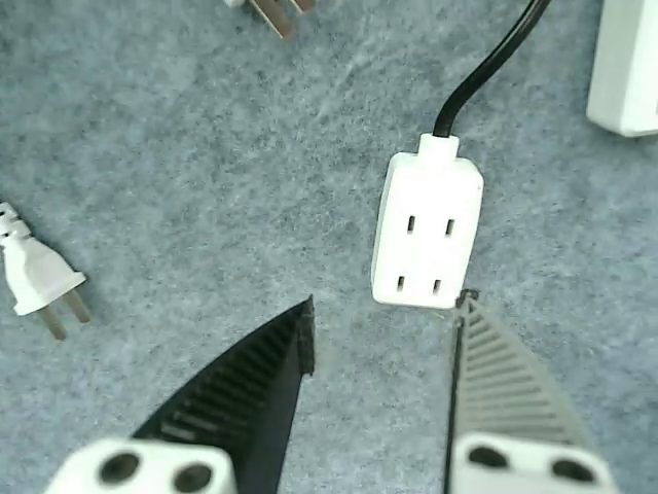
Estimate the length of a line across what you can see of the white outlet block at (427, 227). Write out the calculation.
Physical span ≈ 5.5 cm
Edge pixels: (416, 305), (440, 138)
Span in pixels = √((440 - 416)² + (305 - 138)²) = 169 px
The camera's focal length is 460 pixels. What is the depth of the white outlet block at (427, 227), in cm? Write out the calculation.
Depth = focal length × physical span / span in pixels = 460 × 5.5 / 169 = 15.0 cm
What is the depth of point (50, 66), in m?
0.144
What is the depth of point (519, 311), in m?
0.180
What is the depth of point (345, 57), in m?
0.138
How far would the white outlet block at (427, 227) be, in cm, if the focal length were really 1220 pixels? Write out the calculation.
Depth = focal length × physical span / span in pixels = 1220 × 5.5 / 169 = 39.7 cm
